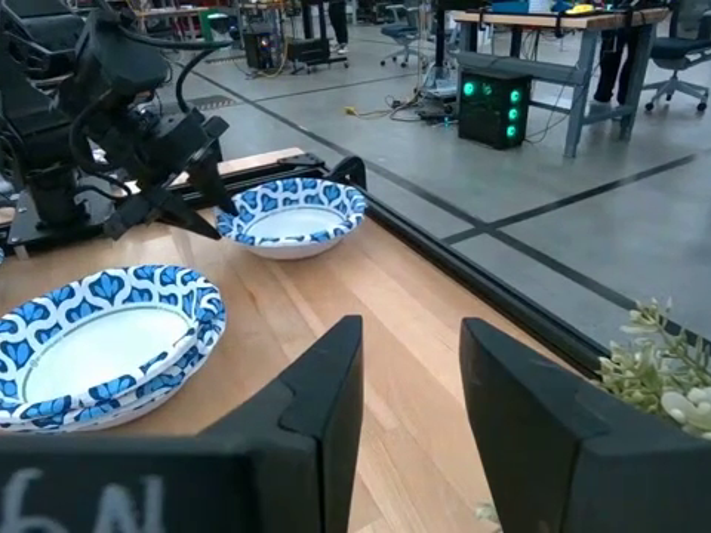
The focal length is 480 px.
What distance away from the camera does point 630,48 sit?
3.398 m

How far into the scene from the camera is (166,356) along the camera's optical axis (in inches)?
13.13

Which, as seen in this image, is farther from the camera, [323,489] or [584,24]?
[584,24]

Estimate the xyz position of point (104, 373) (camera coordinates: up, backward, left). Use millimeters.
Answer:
(-87, -385, 203)

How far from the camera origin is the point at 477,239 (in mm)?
2394

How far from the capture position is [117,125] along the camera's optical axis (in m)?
0.475

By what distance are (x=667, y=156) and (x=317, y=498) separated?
3926mm

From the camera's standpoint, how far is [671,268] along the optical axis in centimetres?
206.1

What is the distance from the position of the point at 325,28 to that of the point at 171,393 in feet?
19.195

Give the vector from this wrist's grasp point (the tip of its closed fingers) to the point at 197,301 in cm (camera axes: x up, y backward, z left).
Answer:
(-1.1, -30.1, 14.7)

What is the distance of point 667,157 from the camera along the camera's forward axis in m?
3.213

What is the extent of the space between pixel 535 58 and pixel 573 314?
2430 millimetres

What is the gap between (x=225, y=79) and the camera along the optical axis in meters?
5.344

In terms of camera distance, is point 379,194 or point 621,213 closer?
point 621,213

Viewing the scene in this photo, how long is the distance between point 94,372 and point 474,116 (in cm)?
364.4

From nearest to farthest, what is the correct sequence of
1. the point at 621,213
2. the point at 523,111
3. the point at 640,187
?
1. the point at 621,213
2. the point at 640,187
3. the point at 523,111

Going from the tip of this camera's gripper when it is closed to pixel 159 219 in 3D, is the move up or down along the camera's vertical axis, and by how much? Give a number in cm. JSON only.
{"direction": "up", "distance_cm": 7.1}

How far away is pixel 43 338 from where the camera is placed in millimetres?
404

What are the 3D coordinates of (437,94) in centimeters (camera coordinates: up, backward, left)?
(155.9, -428.7, -74.2)

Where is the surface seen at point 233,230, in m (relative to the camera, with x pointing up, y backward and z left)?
(0.043, -0.560, 0.143)

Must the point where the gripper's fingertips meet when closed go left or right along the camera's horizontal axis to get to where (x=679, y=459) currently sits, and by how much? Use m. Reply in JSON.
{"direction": "right", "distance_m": 0.018}

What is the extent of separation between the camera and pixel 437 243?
1.752 feet

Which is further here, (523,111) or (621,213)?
(523,111)

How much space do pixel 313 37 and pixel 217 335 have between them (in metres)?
5.903

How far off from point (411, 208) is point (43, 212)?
227.3cm

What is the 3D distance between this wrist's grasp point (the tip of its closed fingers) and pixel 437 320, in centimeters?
33.7

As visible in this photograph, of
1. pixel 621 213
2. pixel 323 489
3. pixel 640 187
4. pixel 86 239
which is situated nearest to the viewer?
pixel 323 489
